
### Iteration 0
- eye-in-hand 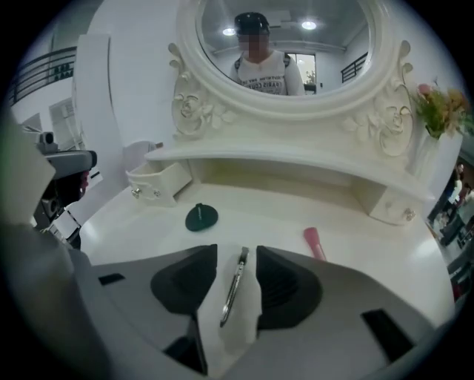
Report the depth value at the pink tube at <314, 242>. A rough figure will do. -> I'd say 0.12 m.
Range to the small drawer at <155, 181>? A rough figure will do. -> Looks like 0.17 m.
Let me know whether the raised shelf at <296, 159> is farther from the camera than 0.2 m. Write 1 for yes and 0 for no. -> 0
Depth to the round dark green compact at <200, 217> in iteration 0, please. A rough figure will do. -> Maybe 0.17 m.

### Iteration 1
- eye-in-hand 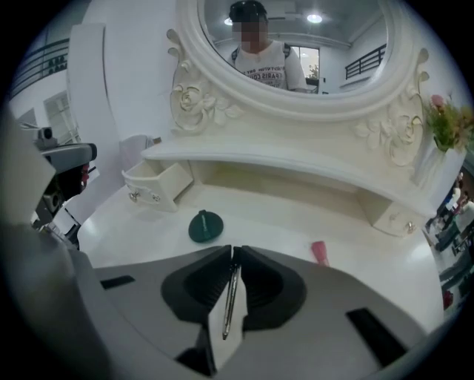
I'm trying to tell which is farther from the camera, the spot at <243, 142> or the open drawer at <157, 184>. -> The spot at <243, 142>, it's more distant.
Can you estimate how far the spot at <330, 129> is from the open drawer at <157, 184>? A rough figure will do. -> Looks like 0.33 m.
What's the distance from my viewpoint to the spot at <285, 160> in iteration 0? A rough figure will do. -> Depth: 0.15 m.
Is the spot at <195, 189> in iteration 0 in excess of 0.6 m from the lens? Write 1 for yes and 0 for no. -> 0

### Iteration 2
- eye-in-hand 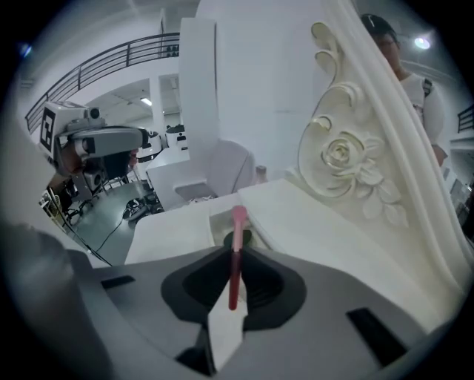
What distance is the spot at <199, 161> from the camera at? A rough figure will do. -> It's 0.82 m away.
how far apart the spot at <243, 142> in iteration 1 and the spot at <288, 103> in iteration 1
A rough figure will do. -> Approximately 0.12 m.
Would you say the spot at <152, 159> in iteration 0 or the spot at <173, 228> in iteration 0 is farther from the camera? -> It would be the spot at <152, 159> in iteration 0.
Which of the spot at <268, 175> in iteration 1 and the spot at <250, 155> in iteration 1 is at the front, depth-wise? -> Looks like the spot at <250, 155> in iteration 1.
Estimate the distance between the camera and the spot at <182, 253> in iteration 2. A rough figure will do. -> 0.20 m from the camera.
